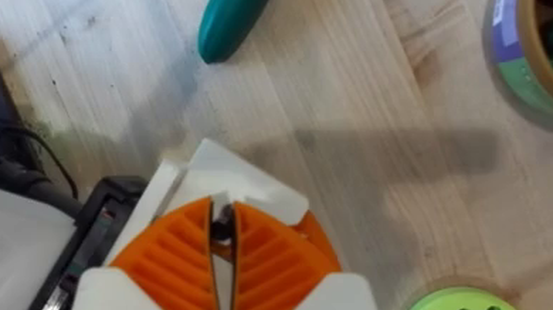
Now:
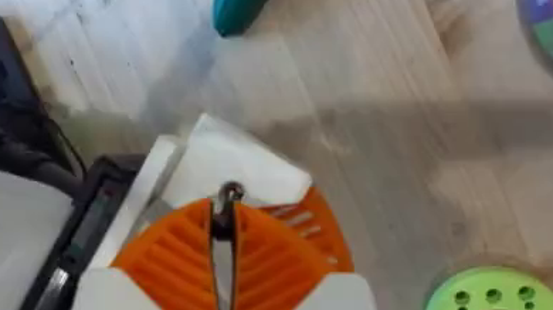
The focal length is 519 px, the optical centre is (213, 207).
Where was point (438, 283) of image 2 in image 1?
[412, 304]
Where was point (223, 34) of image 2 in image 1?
[207, 61]
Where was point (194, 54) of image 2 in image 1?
[178, 79]
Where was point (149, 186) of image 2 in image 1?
[152, 207]
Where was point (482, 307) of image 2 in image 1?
out of view
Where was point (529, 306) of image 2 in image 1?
out of view
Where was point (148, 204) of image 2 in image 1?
[150, 227]
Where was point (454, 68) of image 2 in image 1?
[426, 100]
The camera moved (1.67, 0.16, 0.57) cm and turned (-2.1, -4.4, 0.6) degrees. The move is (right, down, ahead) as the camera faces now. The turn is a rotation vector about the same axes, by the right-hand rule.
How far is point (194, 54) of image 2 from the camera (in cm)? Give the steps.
Same point in image 1: (178, 79)
Lens distortion: small
Corrected for the turn = (178, 79) rotated by (2.1, 4.4, -0.6) degrees = (216, 59)
Disparity in x = 216 - 194 = 22 px
Pixels from centre = 216 - 213 = 3 px
Depth = (focal length * move right - pixels from centre * move ahead) / disparity = (519 * 1.67 - 3 * 0.57) / 22 = (866.73 - 1.71) / 22 = 865.02 / 22 = 39.3 cm
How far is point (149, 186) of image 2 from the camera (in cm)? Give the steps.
Same point in image 1: (152, 207)
Lens distortion: small
Corrected for the turn = (152, 207) rotated by (2.1, 4.4, -0.6) degrees = (192, 188)
Disparity in x = 192 - 149 = 43 px
Pixels from centre = 192 - 213 = -21 px
Depth = (focal length * move right - pixels from centre * move ahead) / disparity = (519 * 1.67 - (-21) * 0.57) / 43 = (866.73 - (-11.97)) / 43 = 878.7 / 43 = 20.4 cm
